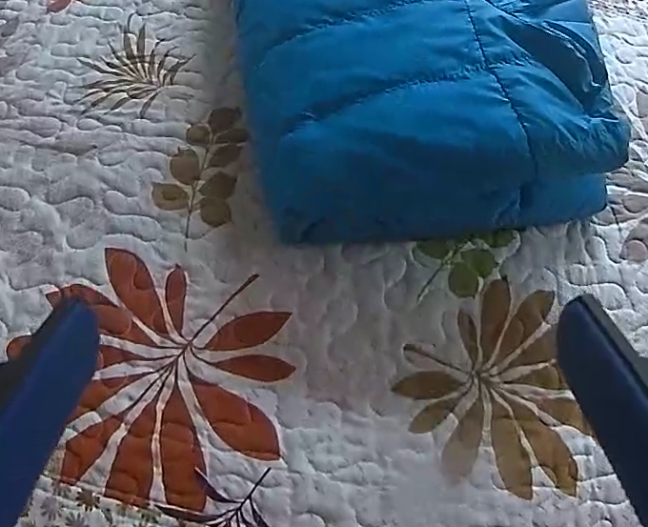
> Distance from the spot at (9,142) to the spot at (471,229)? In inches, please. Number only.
13.3
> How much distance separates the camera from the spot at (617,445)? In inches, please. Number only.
4.0
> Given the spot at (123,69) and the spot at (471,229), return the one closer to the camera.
spot at (471,229)
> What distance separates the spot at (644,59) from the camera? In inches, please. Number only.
18.9
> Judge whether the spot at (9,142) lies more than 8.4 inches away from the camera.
yes
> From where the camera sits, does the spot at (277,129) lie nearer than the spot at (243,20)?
yes
